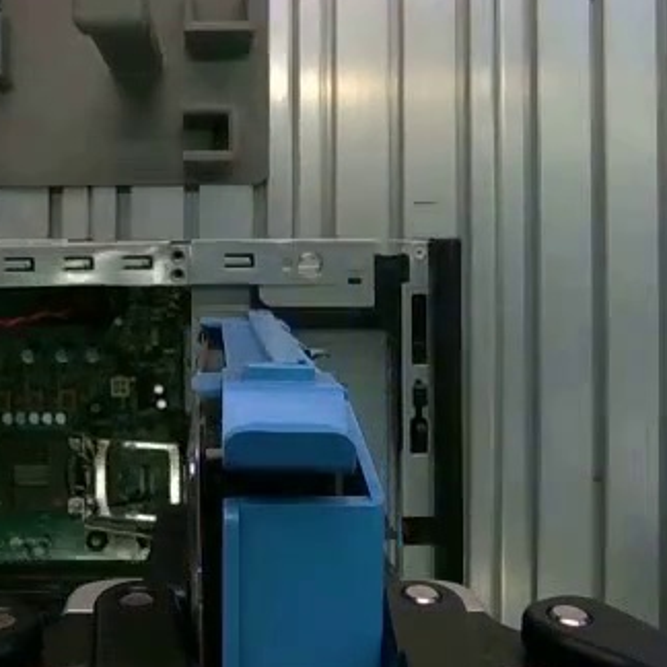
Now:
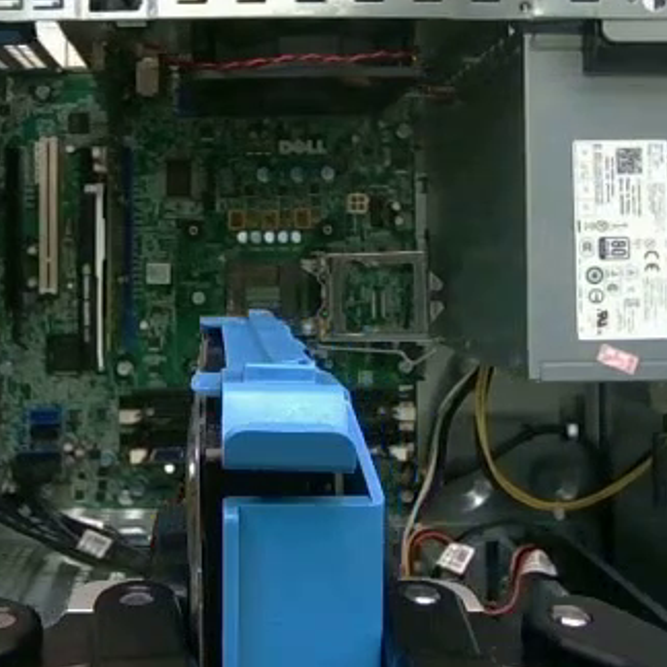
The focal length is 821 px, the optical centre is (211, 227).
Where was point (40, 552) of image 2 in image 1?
out of view
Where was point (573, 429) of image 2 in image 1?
hidden
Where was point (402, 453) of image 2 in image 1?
hidden
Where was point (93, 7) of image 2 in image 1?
out of view
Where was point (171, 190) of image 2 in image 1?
out of view
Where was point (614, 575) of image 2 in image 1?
out of view
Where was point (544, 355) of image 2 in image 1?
hidden
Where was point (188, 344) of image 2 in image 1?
out of view
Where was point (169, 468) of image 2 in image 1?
out of view
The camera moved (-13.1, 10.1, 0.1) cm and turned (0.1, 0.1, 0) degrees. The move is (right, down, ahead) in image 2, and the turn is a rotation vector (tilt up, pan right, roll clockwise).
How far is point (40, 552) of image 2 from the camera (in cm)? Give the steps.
In image 1: out of view, so can't triangulate
Depth by eye ≈ 43.2 cm
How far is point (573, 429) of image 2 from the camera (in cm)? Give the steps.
In image 1: hidden, so can't triangulate
Depth by eye ≈ 45.8 cm
